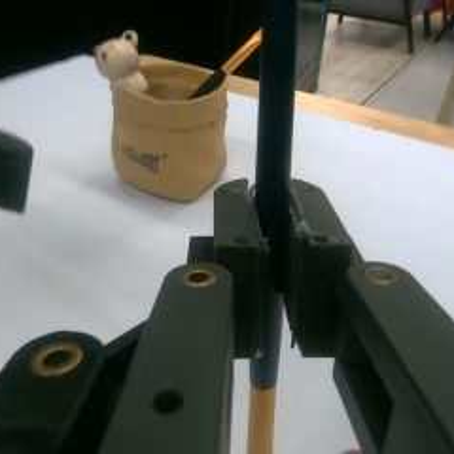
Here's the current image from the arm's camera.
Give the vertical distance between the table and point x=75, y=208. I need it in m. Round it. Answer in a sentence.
It's 0.00 m up.

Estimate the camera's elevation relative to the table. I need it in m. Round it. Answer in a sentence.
It's 0.18 m up.

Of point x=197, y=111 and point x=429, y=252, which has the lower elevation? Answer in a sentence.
Point x=429, y=252 is lower.

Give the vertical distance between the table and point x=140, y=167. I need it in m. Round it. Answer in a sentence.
Its height is 0.03 m.

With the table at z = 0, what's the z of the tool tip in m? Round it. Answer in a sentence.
The drop is 0.10 m.

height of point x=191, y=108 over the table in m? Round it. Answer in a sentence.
It's 0.07 m up.

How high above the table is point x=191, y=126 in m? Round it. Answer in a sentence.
Its height is 0.06 m.

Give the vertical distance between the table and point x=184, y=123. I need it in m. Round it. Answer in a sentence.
It's 0.06 m up.

